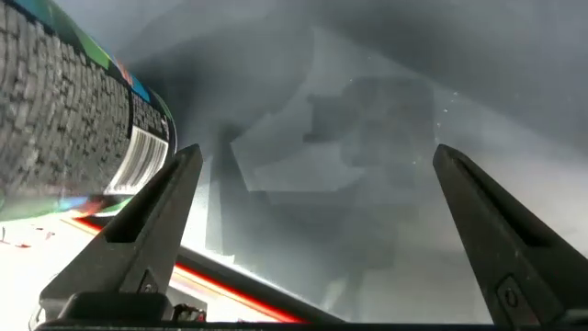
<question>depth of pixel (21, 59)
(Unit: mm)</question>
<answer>71 millimetres</answer>
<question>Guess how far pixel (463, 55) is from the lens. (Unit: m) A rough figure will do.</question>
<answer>0.18 metres</answer>
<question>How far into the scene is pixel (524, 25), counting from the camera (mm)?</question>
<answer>184 millimetres</answer>
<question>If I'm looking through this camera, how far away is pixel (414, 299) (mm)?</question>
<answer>154 millimetres</answer>
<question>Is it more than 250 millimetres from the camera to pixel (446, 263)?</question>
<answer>No</answer>
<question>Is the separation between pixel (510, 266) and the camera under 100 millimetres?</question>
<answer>Yes</answer>
